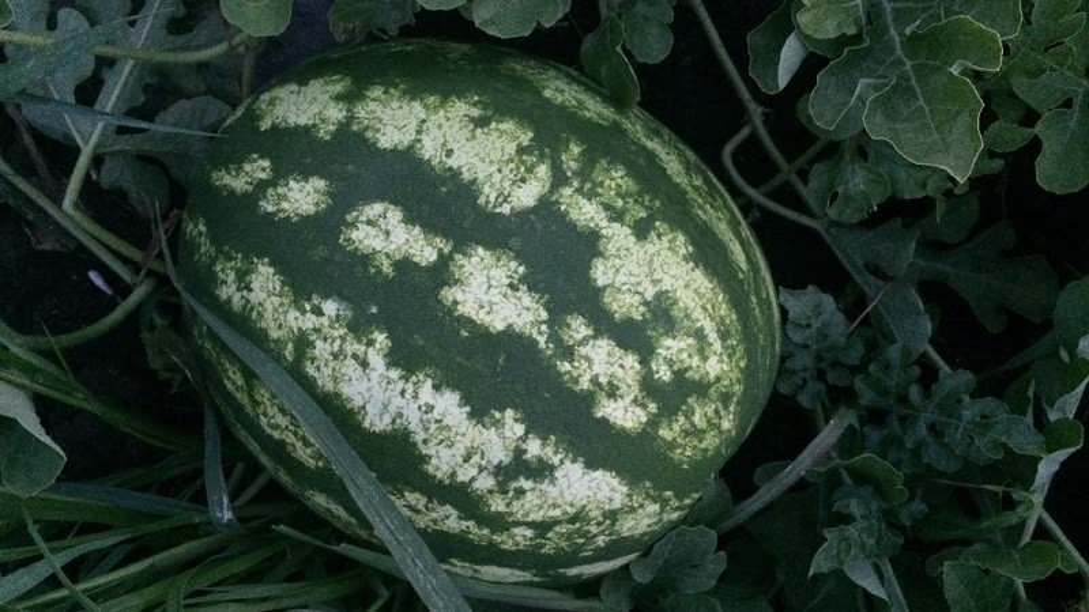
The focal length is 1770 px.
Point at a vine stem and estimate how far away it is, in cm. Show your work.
Location: (791, 469)
Opposite edges: (719, 533), (855, 412)
Size in the image = √((855 - 719)² + (533 - 412)²) = 182 px
Actual size ≈ 10.1 cm
Depth = focal length · actual size / size in the image = 1770 · 10.1 / 182 = 98.2 cm
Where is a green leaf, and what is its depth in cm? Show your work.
Location: (914, 87)
Opposite edges: (825, 68), (982, 102)
Size in the image = √((982 - 825)² + (102 - 68)²) = 161 px
Actual size ≈ 7.9 cm
Depth = focal length · actual size / size in the image = 1770 · 7.9 / 161 = 86.9 cm
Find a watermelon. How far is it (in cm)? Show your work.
Location: (483, 301)
Opposite edges: (218, 142), (733, 452)
Size in the image = √((733 - 218)² + (452 - 142)²) = 601 px
Actual size ≈ 29.1 cm
Depth = focal length · actual size / size in the image = 1770 · 29.1 / 601 = 85.7 cm
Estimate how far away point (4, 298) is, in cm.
104.3
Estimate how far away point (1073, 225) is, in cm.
104.5
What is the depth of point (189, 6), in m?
1.01
